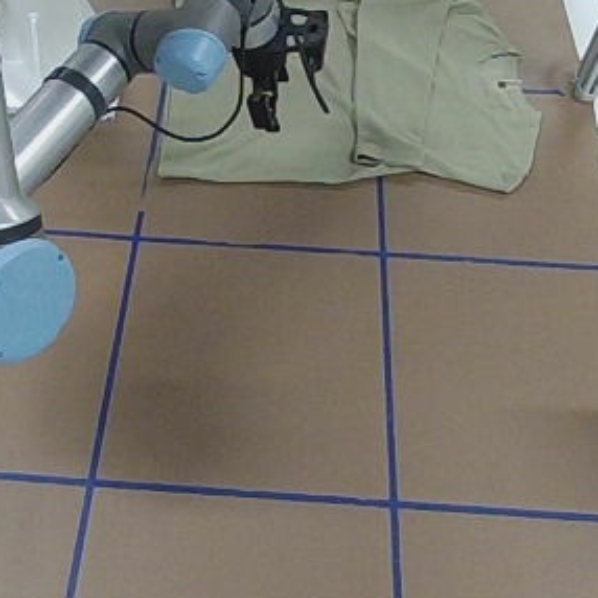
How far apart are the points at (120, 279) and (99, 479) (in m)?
0.320
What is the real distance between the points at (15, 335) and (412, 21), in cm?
117.2
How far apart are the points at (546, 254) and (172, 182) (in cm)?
62.2
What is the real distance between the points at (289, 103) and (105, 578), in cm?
87.6
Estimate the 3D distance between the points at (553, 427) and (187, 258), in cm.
58.9
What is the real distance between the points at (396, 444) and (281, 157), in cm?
54.3
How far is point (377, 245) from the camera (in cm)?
124.3
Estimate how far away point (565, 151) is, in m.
1.361
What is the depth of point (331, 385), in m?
1.100
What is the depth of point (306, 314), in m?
1.165
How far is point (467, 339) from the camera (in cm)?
114.4
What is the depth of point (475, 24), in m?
1.562
